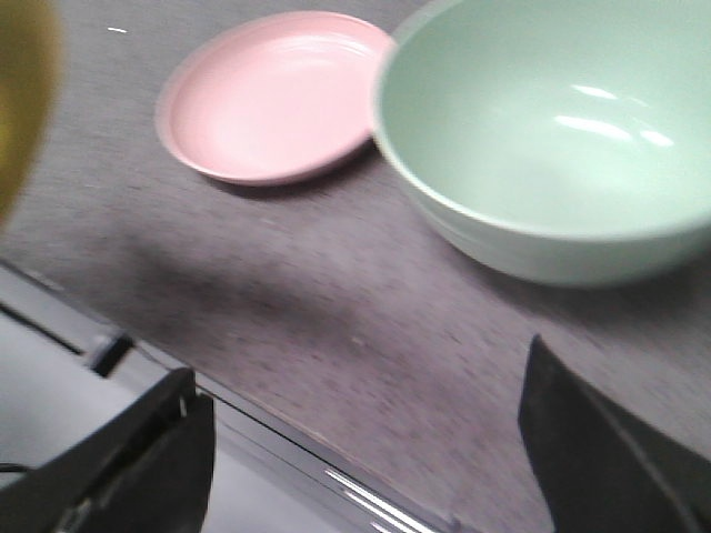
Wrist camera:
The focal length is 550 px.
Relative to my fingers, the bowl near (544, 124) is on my right.
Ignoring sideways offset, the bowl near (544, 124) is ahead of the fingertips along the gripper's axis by 10.6 in.
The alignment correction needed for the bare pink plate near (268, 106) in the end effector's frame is 2.9 in to the left and 1.0 in up.
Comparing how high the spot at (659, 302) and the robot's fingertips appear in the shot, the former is higher.
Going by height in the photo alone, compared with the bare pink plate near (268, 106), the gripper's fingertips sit lower.
